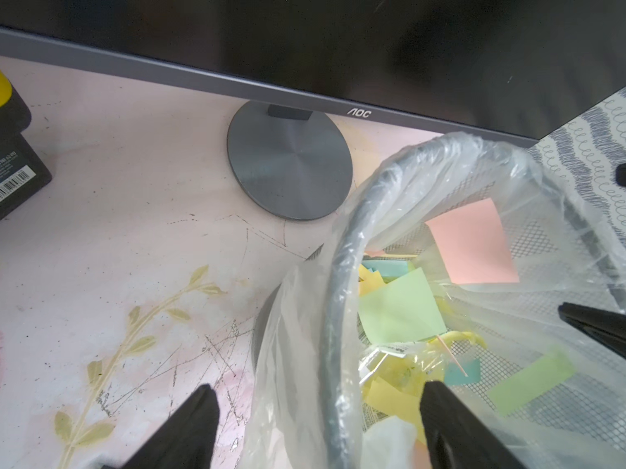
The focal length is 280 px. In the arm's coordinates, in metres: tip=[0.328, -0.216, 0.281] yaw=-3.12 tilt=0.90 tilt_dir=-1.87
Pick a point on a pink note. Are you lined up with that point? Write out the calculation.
Pink note: pixel (467, 231)
Spot straight below the gripper: (237, 368)
Offset right in the picture ≈ 0.146 m
Offset up in the picture ≈ 0.100 m
Picture right, in the arm's axes = (cos(yaw), sin(yaw)) = (cos(-3.12), sin(-3.12)) = (-1.000, -0.022)
Picture up, in the arm's axes = (-sin(yaw), cos(yaw)) = (0.022, -1.000)
Move = offset right * picture right + offset up * picture up = 0.146 * (-1.000, -0.022) + 0.100 * (0.022, -1.000) = (-0.144, -0.103) m
New position = tip + move = (0.328, -0.216) + (-0.144, -0.103) = (0.184, -0.319) m
Distance to move = sqrt((-0.144)^2 + (-0.103)^2) = 0.177 m
Lined up (within 0.02 m)? 0.177 >= 0.02, so no
